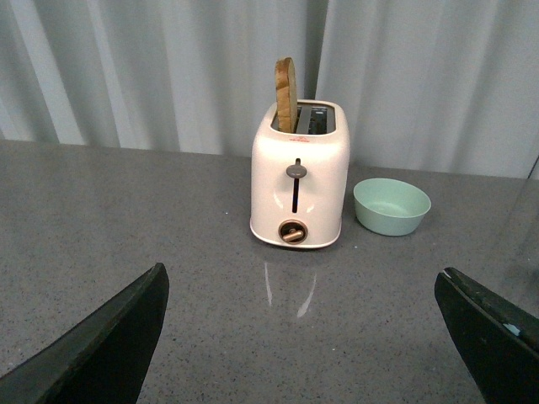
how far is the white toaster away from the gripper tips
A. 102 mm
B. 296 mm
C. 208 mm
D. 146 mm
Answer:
B
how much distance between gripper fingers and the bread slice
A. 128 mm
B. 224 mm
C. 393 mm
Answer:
C
